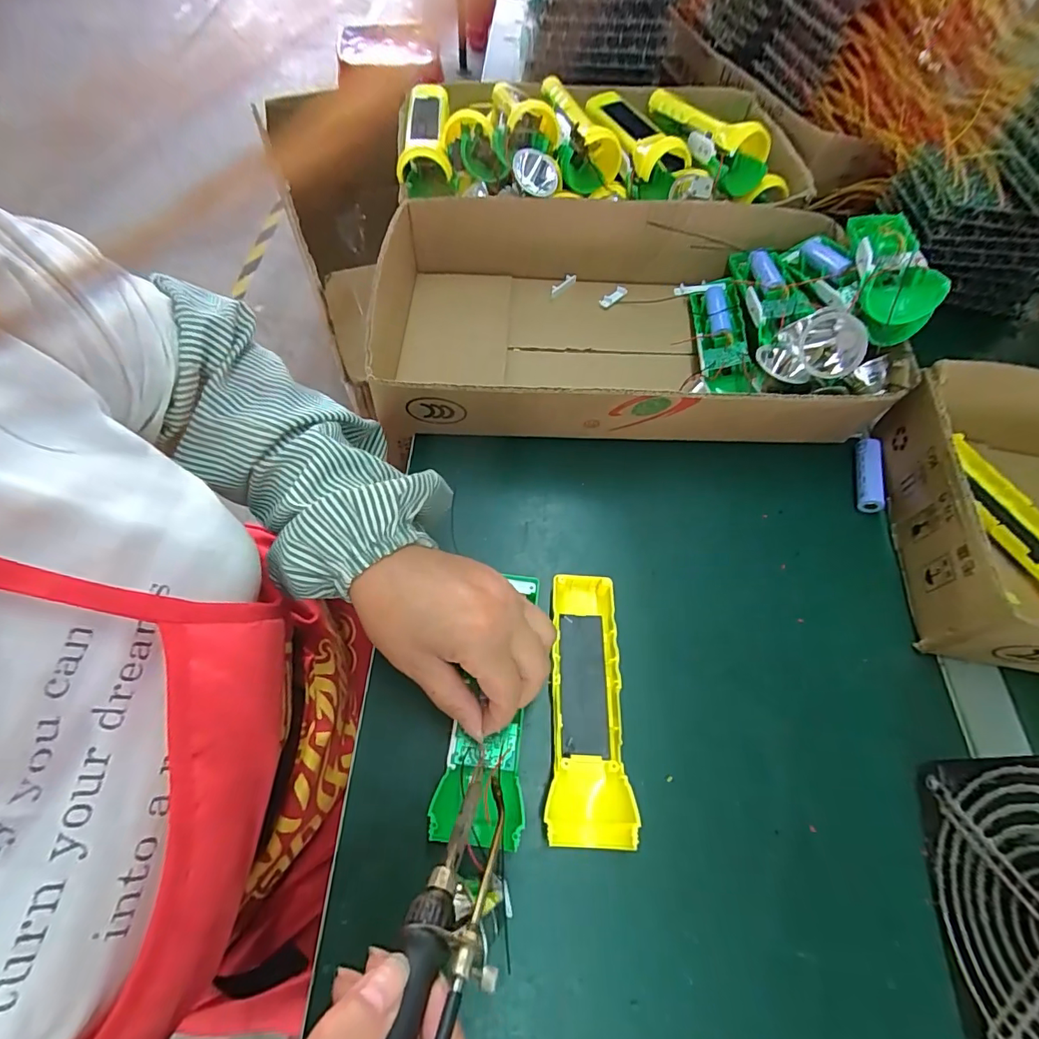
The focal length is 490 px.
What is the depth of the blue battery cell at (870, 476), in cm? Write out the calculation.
Edge pixels: (868, 437), (871, 514)
True span ~ 6.3 cm
Span in pixels = sqrt((871 - 868)**2 + (514 - 437)**2) = 77 px
Distance = focal length * true span / span in pixels = 490 * 6.3 / 77 = 40.1 cm
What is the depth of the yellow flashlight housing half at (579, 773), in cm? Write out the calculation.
Edge pixels: (593, 576), (591, 849)
True span ~ 17.5 cm
Span in pixels = sqrt((593 - 591)**2 + (849 - 576)**2) = 273 px
Distance = focal length * true span / span in pixels = 490 * 17.5 / 273 = 31.4 cm
